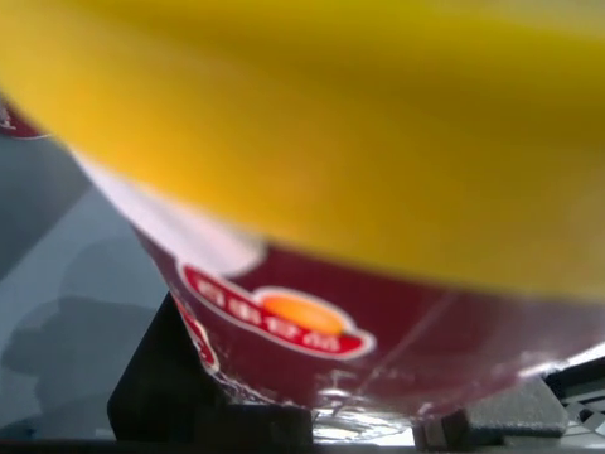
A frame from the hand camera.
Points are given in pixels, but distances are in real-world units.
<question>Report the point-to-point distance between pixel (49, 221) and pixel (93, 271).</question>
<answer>roughly 5.6 centimetres</answer>
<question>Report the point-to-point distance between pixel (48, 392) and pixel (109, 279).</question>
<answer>roughly 7.9 centimetres</answer>
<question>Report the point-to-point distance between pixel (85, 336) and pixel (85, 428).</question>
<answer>roughly 5.5 centimetres</answer>
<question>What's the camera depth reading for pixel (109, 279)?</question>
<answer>About 27.7 centimetres from the camera.</answer>
